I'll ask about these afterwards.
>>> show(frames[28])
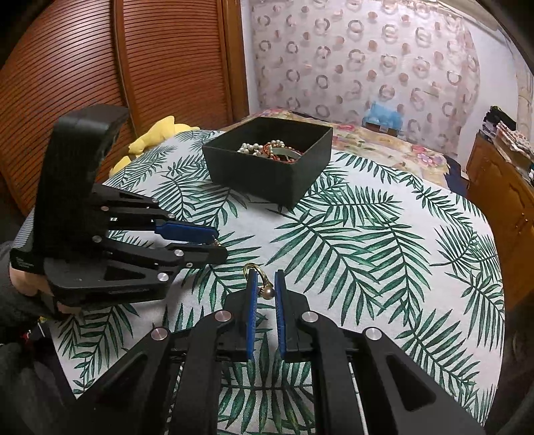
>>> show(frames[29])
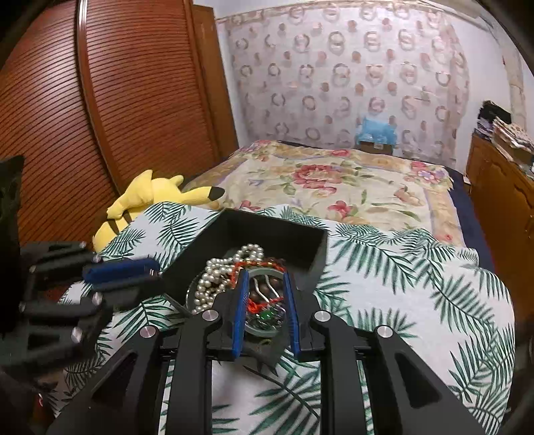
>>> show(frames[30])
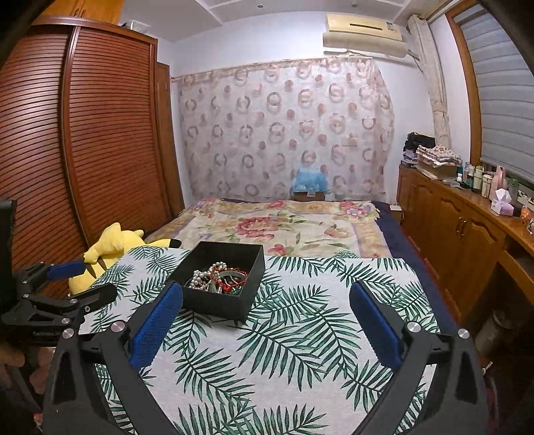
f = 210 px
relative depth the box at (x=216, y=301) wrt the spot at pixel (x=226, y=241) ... -82.8 centimetres
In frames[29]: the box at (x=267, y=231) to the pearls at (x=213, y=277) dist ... 7.8 centimetres
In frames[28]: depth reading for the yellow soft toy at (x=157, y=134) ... 62.8 centimetres
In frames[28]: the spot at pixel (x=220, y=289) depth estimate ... 16.5 centimetres
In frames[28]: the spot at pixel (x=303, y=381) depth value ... 10.8 centimetres
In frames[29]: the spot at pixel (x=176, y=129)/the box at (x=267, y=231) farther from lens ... The spot at pixel (x=176, y=129)
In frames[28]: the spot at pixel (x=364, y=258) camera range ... 17.3 centimetres
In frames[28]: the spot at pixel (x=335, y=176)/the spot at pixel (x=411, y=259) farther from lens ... The spot at pixel (x=335, y=176)
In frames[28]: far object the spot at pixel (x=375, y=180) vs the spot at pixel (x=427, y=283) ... The spot at pixel (x=375, y=180)
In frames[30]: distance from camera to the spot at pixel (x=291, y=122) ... 189.0 centimetres
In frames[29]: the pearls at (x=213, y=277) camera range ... 20.1 centimetres
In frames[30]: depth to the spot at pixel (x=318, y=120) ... 182.5 centimetres
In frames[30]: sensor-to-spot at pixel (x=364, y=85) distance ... 153.2 centimetres
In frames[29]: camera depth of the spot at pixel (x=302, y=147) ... 131.1 centimetres
